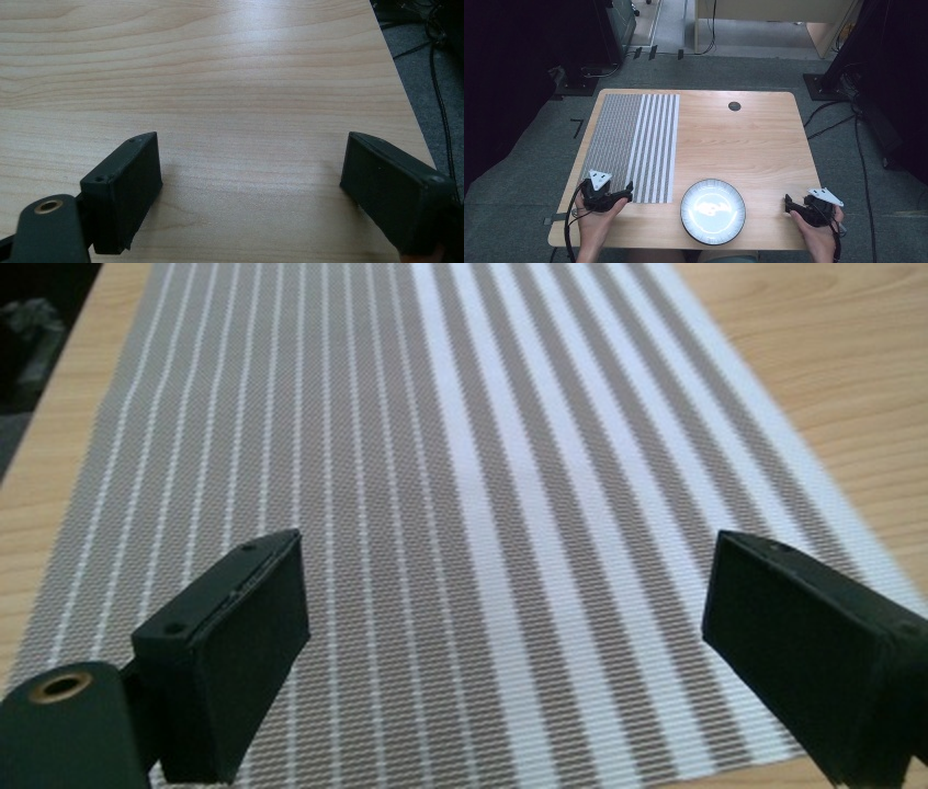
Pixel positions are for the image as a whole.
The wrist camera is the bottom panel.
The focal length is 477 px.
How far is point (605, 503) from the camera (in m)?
0.184
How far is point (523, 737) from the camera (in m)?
0.139
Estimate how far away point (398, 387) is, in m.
0.219
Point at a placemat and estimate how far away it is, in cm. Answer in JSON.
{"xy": [438, 483], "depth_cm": 18.8}
